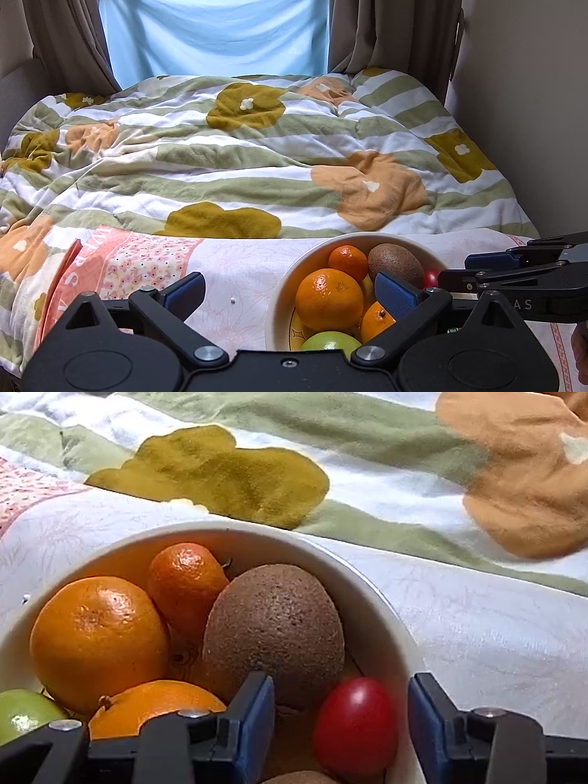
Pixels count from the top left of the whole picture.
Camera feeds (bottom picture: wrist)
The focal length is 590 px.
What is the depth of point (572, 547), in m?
0.471
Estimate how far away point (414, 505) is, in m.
0.510
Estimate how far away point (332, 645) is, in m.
0.206
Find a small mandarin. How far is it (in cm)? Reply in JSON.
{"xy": [189, 588], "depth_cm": 22.9}
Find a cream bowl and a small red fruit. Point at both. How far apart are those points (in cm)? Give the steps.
Cream bowl: pixel (405, 635), depth ≈ 20.4 cm
Small red fruit: pixel (355, 727), depth ≈ 18.9 cm
Gap across the image ≈ 3.4 cm
Depth gap = 20.4 - 18.9 = 1.5 cm
Straight-line distance = √(gap across the image² + depth gap²) = √(3.4² + 1.5²) = 3.7 cm
